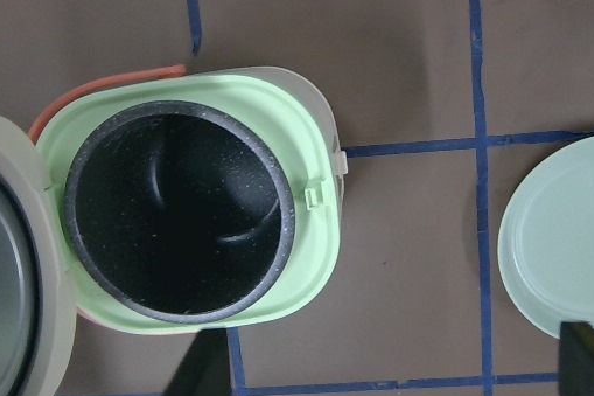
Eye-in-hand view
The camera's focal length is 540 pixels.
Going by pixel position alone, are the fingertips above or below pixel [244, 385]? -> above
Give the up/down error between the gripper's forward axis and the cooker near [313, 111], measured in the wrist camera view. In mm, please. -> 59 up
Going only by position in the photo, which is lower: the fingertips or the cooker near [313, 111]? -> the fingertips
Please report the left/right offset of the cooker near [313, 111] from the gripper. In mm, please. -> 37 to the left
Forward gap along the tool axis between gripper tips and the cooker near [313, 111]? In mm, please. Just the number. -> 195
